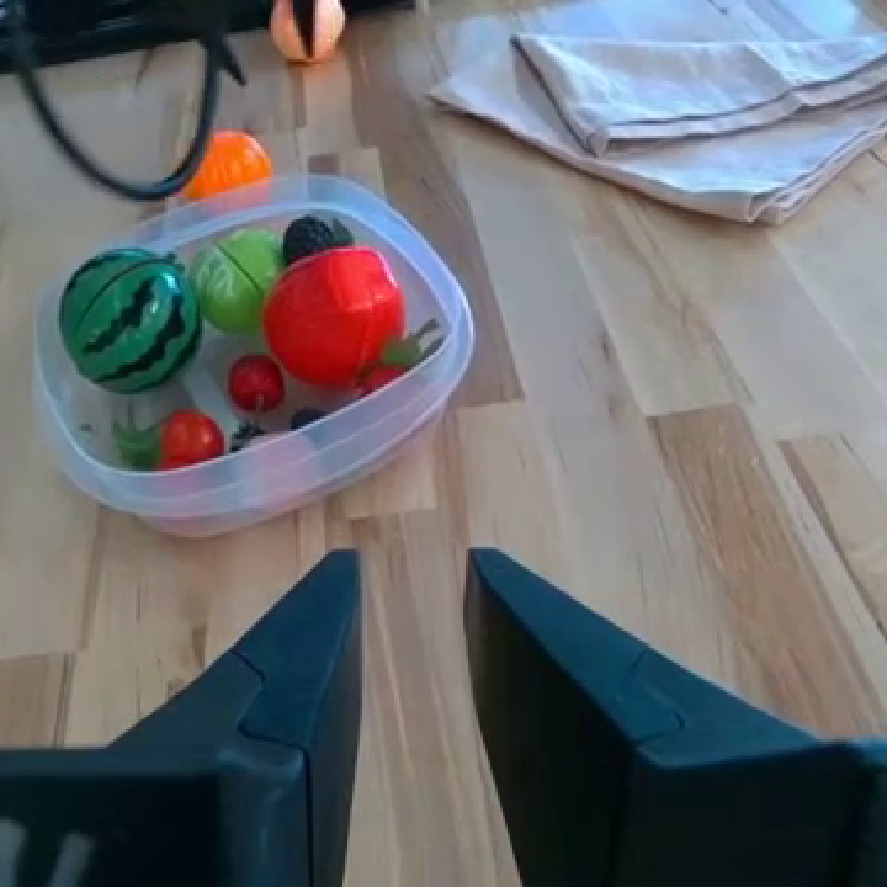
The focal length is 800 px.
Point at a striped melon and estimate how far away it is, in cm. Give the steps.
Pixel: (126, 304)
Edges: (99, 254), (157, 382)
Apparent span = √((157 − 99)² + (382 − 254)²) = 141 px
True span ≈ 5.8 cm
Distance from the camera = focal length × true span ÷ apparent span = 800 × 5.8 ÷ 141 = 32.9 cm
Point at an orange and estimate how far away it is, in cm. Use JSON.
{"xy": [237, 163], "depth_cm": 43.7}
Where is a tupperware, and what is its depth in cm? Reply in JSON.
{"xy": [215, 496], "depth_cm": 26.8}
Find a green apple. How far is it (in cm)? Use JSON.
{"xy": [237, 269], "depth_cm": 32.8}
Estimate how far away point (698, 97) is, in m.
0.457
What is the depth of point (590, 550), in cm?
27.8
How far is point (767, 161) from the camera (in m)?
0.407
